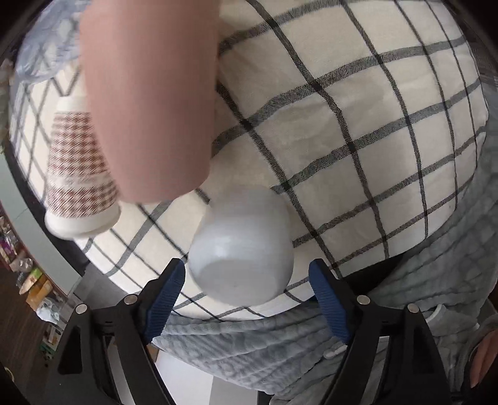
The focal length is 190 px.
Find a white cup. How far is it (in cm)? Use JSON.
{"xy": [241, 255], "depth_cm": 9.0}
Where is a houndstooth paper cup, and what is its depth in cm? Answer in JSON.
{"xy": [85, 204], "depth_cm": 9.3}
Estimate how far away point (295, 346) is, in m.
0.224
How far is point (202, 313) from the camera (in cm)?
25.0
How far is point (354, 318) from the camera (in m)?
0.062
